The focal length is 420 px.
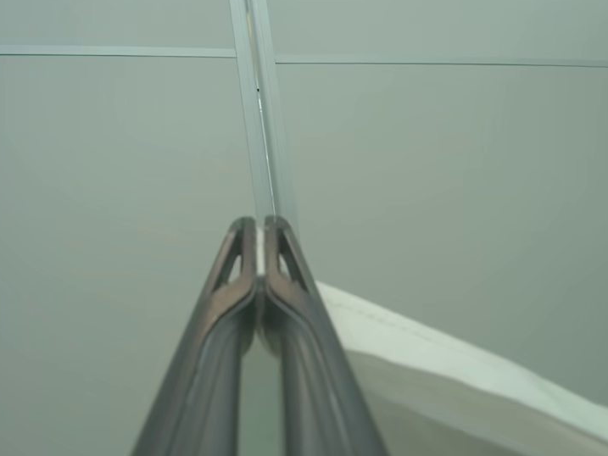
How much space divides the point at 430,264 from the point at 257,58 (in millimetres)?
497

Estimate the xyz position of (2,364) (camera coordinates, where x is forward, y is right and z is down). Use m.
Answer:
(0.532, -0.420, 0.193)

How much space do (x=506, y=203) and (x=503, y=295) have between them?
181mm

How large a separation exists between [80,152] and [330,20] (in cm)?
54.5

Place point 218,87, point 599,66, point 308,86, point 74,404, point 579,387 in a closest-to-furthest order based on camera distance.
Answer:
point 74,404, point 218,87, point 308,86, point 579,387, point 599,66

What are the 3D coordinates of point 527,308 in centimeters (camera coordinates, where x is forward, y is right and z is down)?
(84.2, 41.3, 15.0)

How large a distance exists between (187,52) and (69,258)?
414 mm

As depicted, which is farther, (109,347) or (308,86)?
(308,86)

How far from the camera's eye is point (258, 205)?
0.70m

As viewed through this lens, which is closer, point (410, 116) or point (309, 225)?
point (309, 225)

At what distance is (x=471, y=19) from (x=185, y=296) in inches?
33.07

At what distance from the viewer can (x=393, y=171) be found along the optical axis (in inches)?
31.81

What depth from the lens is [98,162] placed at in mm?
628

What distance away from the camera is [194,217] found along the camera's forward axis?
2.180 ft

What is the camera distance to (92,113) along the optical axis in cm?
63.9

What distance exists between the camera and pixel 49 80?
0.63 m

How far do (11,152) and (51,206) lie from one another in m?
0.11

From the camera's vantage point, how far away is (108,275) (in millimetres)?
603

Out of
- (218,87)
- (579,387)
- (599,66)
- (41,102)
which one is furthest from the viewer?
(599,66)

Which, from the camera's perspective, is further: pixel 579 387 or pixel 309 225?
pixel 579 387

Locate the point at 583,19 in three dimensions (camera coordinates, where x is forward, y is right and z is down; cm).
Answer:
(104.3, 66.7, -49.9)

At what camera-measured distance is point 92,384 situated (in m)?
0.57

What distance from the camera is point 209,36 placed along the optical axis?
2.399 feet
